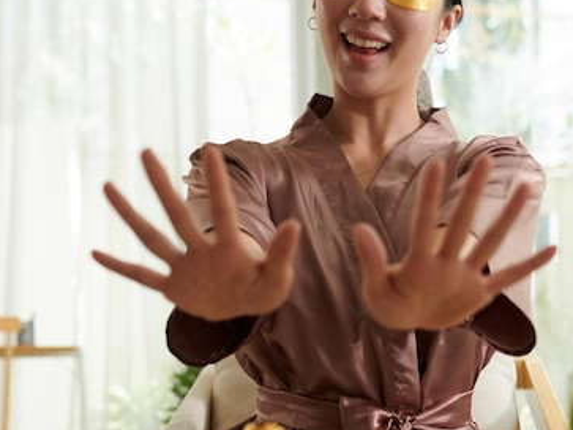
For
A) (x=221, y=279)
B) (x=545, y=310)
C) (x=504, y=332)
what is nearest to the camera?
(x=221, y=279)

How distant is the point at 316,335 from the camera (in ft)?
4.10

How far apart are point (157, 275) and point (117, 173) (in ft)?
11.1

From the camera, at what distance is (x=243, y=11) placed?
4466mm

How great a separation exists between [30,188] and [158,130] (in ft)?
1.79

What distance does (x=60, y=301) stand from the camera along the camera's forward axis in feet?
14.0

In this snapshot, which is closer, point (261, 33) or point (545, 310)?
point (545, 310)

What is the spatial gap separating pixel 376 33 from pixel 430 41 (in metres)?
0.11

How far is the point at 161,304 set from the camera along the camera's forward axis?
435cm

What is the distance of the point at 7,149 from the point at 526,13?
2.05 m

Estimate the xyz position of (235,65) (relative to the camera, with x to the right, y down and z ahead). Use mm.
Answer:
(-208, -619, 4452)

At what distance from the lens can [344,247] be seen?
128 centimetres

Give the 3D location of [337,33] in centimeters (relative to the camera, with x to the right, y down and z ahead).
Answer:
(7, -23, 138)

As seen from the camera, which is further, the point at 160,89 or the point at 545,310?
the point at 160,89

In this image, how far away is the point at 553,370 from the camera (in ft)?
11.7

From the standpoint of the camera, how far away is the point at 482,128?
3756 millimetres

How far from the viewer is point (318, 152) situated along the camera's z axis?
4.55 ft

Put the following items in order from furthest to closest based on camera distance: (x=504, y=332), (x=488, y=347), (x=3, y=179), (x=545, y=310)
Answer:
(x=3, y=179) > (x=545, y=310) > (x=488, y=347) > (x=504, y=332)

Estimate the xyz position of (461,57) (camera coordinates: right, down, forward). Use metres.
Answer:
(0.63, -0.56, 3.80)

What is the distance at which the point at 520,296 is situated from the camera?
1.10 m

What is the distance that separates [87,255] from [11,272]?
0.29 m

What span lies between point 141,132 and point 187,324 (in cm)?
322

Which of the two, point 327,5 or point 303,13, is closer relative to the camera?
point 327,5
